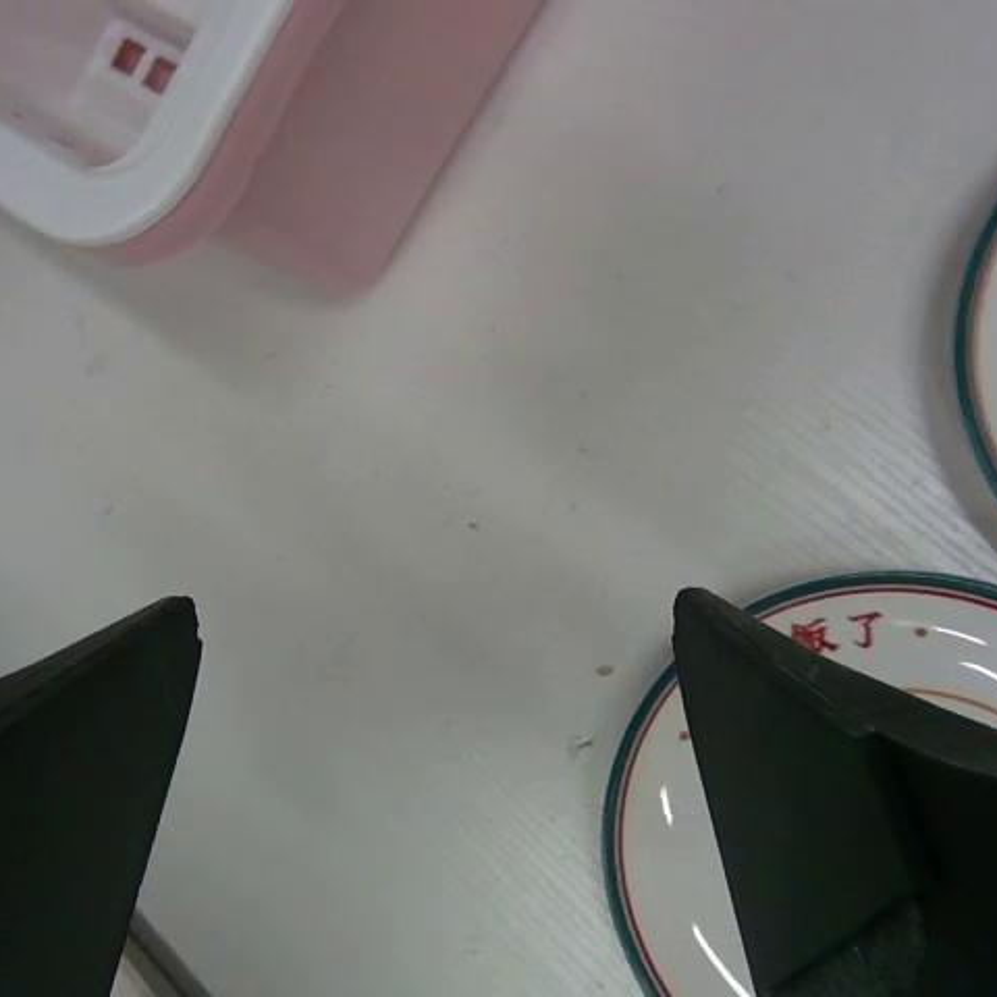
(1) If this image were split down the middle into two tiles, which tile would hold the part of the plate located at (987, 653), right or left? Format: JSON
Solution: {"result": "right"}
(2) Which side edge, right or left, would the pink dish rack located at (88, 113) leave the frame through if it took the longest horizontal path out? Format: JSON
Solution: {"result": "right"}
